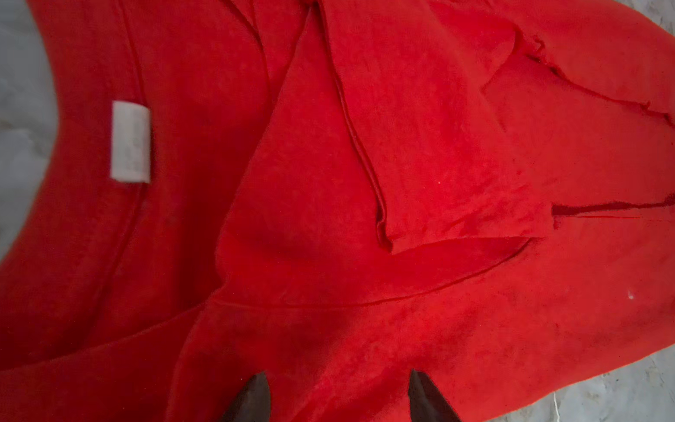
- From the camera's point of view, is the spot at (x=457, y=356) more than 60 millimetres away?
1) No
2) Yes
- 2)
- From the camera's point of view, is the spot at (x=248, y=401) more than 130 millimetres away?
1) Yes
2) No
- 2)
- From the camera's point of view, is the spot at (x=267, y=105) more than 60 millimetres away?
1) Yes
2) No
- 1)
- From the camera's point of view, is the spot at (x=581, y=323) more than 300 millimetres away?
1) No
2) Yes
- 1)
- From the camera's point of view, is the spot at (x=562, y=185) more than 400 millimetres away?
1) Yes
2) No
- 2)
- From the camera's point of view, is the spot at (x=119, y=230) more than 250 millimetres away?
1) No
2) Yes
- 1)
